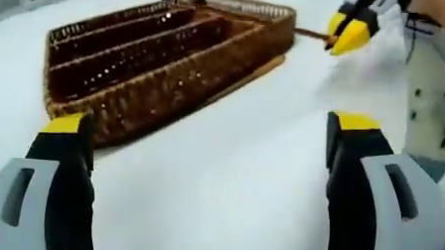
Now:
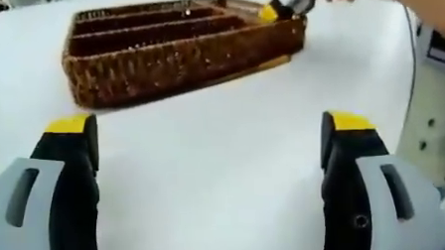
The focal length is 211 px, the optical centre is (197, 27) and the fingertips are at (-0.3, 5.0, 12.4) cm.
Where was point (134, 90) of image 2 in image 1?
[130, 123]
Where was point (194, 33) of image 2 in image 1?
[181, 45]
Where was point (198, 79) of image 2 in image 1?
[196, 99]
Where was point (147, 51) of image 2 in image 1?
[138, 83]
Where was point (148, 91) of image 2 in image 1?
[146, 123]
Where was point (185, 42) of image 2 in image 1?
[177, 64]
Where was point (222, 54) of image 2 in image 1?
[218, 68]
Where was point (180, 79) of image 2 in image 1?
[177, 103]
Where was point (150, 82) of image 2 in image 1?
[146, 110]
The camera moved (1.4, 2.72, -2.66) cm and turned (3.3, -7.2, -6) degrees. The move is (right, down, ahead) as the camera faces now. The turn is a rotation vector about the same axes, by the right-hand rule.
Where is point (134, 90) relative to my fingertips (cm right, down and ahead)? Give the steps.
Match in image 1: (130, 123)
Lens distortion: too large to triangulate
Depth by eye ≈ 18.5 cm
Right of the camera ≈ -5.9 cm
Down from the camera ≈ 6.0 cm
From the fingertips = (right, down, depth) − fingertips = (-5.9, 6.0, 18.5) − (-0.3, 5.0, 12.4) = (-5.6, 1.0, 6.1) cm
Between the fingers? no
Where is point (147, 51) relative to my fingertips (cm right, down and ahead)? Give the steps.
Match in image 1: (138, 83)
Lens distortion: small
With the camera's turn undone = (138, 83) rotated by (-3.3, 7.2, 6) degrees = (159, 89)
Disparity in y = 89 − 51 = 38 px
Pixels from centre = 89 − 27 = 62 px
Depth = (focal length × move down − pixels from centre × move ahead) ÷ disparity = (211 × 2.72 − 62 × (-2.66)) ÷ 38 = (573.92 − (-164.92)) ÷ 38 = 738.84 ÷ 38 = 19.4 cm
Right of the camera = (x − centre x) × depth ÷ focal length = (147 − 197) × 19.4 ÷ 211 = -4.6 cm
Down from the camera = (y − centre y) × depth ÷ focal length = (51 − 27) × 19.4 ÷ 211 = 2.2 cm
From the fingertips = (right, down, depth) − fingertips = (-4.6, 2.2, 19.4) − (-0.3, 5.0, 12.4) = (-4.3, -2.8, 7.0) cm
Between the fingers? no
